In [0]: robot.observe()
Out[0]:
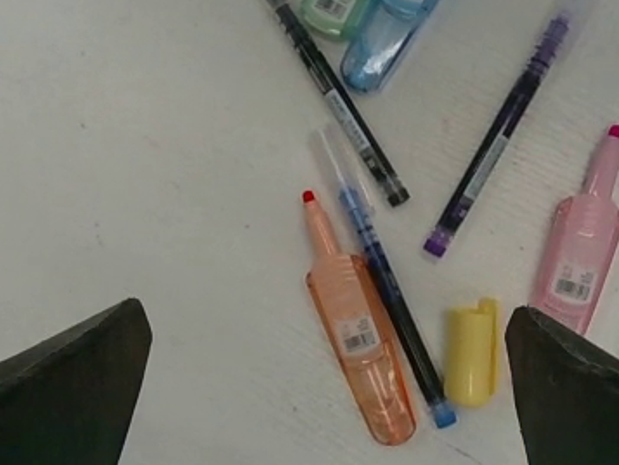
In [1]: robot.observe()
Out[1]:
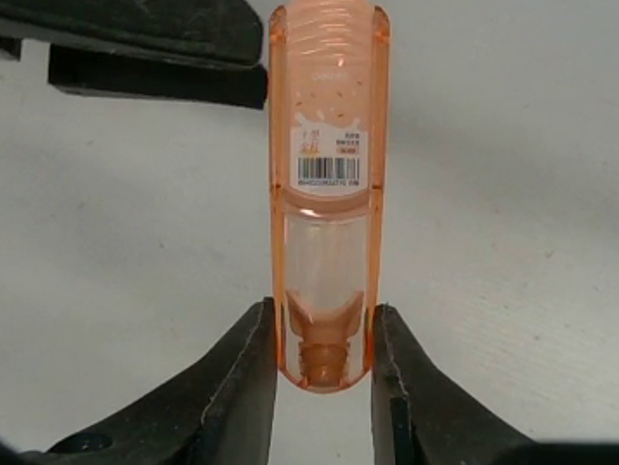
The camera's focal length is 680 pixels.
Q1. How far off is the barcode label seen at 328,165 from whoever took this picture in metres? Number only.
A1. 0.144

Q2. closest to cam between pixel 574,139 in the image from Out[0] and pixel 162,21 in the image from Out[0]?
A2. pixel 574,139 in the image from Out[0]

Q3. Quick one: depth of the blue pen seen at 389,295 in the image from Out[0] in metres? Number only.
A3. 0.293

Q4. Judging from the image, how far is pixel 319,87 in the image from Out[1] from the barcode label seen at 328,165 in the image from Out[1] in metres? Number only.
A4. 0.017

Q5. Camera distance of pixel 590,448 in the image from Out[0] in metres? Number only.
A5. 0.097

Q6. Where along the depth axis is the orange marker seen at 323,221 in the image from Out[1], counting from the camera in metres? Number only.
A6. 0.144

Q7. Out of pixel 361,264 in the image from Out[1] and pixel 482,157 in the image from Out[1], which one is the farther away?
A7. pixel 482,157 in the image from Out[1]

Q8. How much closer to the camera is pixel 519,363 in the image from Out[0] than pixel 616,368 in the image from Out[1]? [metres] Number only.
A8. 0.211

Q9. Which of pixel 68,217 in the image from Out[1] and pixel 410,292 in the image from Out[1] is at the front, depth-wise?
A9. pixel 410,292 in the image from Out[1]

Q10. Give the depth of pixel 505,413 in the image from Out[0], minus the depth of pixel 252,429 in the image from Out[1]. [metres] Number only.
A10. 0.177

